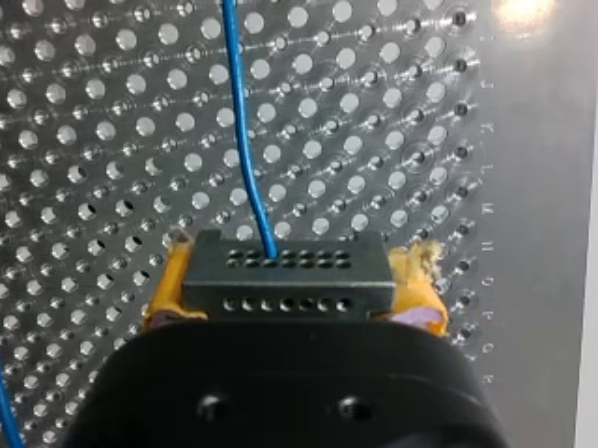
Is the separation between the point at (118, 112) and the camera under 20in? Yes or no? Yes.
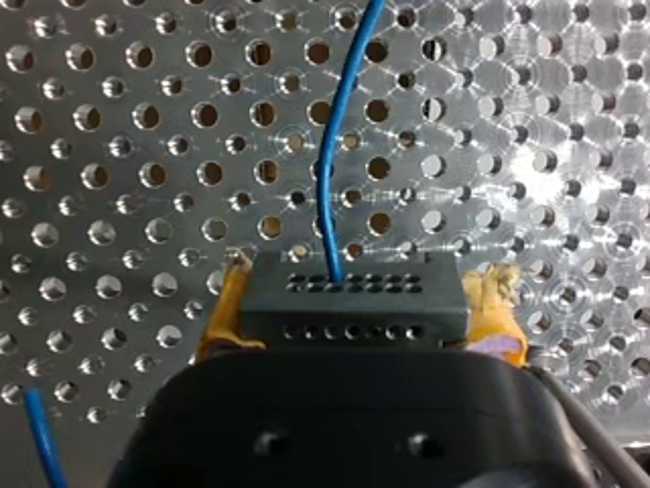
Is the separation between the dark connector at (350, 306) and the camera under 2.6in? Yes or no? No.
